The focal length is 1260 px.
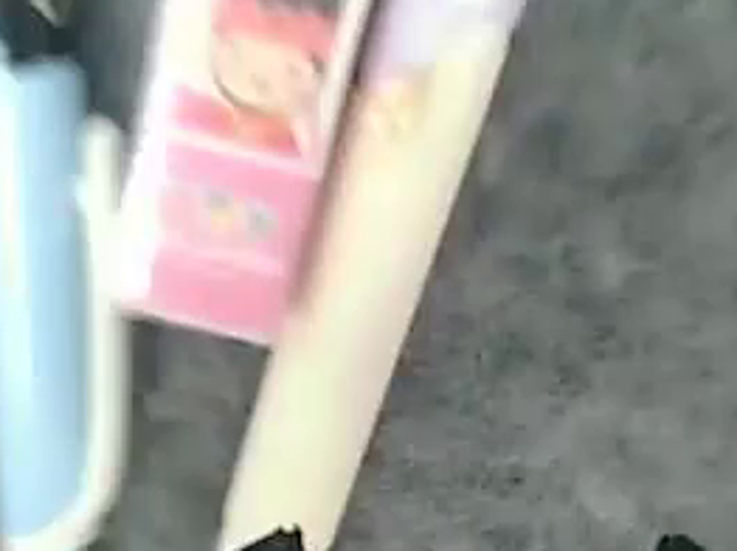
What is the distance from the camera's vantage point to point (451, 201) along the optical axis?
0.117 meters

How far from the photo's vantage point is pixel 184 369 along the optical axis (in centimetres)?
13.7

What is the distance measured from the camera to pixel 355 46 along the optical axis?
0.108 meters

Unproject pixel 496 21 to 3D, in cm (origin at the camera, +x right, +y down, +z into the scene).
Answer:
(1.1, -2.1, 10.7)

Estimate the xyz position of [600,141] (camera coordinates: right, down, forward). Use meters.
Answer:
(0.023, -0.013, 0.125)

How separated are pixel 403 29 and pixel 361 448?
0.154 ft

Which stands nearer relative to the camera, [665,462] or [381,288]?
[381,288]

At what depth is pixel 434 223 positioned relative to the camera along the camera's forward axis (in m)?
0.117

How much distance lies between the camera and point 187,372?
0.450 feet

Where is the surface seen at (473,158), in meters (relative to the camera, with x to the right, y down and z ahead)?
(0.010, -0.012, 0.126)

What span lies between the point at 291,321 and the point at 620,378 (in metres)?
0.038

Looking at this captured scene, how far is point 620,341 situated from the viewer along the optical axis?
133 mm

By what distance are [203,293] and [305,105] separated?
2.0 centimetres

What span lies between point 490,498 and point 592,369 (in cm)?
2.0

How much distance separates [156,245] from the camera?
0.379 feet

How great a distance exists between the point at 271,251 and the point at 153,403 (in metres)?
0.033

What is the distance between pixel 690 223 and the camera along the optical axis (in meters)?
0.128

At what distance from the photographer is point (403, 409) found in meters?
0.138
